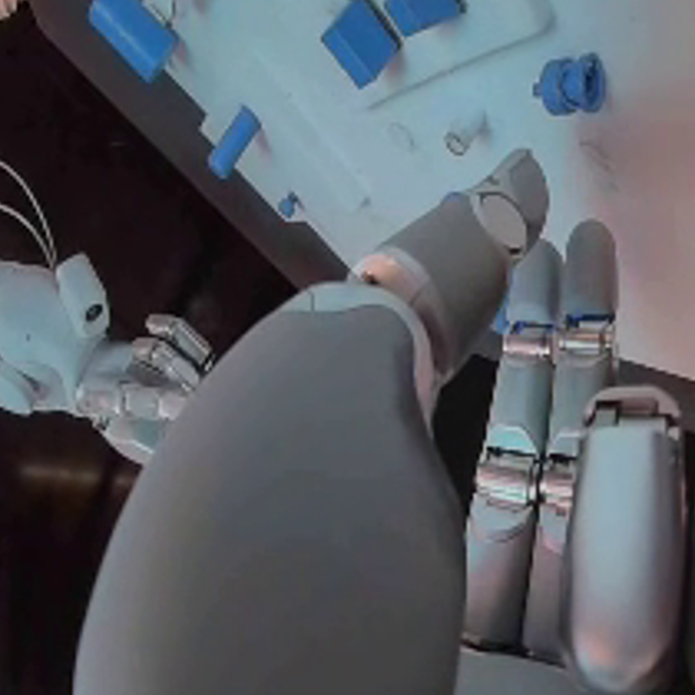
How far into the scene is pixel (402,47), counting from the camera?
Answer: 153 millimeters
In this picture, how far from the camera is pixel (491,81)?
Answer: 146 millimeters
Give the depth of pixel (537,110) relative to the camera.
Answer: 142 millimeters
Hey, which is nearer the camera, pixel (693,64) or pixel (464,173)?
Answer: Pixel (693,64)
